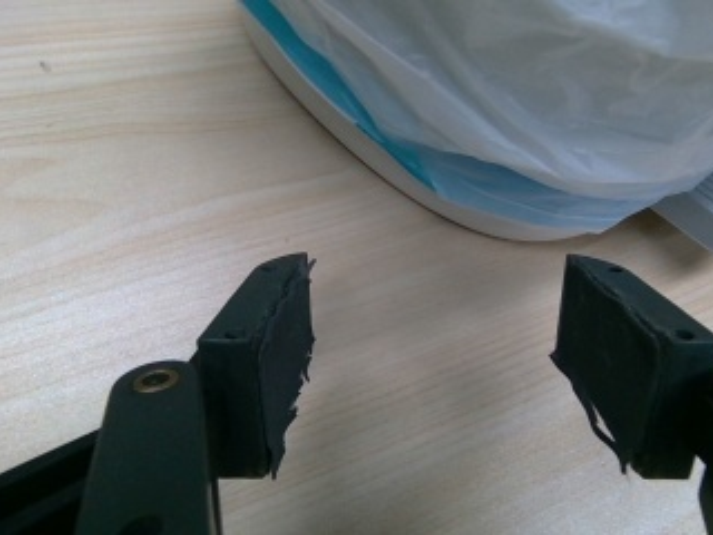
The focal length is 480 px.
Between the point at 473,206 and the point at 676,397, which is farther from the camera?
the point at 473,206

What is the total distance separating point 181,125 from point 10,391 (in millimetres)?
95

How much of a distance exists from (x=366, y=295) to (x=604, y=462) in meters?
0.08

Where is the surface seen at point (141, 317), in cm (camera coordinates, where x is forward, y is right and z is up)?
(13.0, -5.5, -1.3)

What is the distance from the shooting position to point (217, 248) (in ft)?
0.47

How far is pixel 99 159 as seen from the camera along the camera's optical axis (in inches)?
6.20

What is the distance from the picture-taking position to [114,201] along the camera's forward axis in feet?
0.49

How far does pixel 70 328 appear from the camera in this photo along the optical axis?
0.13 meters

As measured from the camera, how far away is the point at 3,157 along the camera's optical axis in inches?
6.06

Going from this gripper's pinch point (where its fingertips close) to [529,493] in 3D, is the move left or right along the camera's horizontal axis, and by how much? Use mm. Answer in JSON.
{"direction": "right", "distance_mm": 22}

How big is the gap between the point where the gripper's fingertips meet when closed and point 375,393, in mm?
32

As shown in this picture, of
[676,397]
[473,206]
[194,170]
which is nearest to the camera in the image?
[676,397]

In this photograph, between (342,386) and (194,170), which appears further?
(194,170)

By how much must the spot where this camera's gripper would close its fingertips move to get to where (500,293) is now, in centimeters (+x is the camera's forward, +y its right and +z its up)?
(3.2, 2.4, -0.1)

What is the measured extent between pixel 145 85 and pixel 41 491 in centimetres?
15.4

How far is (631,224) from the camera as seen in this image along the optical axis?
160 millimetres

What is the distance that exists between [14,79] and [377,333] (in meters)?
0.15

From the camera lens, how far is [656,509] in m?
0.11

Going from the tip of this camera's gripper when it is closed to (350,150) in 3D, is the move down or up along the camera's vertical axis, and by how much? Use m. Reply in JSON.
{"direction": "up", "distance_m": 0.046}

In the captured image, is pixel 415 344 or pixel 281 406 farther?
pixel 415 344

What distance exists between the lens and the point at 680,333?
67mm

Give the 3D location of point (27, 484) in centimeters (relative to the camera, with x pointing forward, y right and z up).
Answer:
(6.0, -3.9, -2.6)

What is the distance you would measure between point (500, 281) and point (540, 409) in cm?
3.9

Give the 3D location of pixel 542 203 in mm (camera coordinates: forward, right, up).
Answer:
(132, 52, 18)

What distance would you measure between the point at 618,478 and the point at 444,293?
6.6 cm

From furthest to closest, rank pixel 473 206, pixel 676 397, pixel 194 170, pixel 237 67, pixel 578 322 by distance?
1. pixel 237 67
2. pixel 194 170
3. pixel 473 206
4. pixel 578 322
5. pixel 676 397

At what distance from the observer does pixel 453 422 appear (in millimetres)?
121
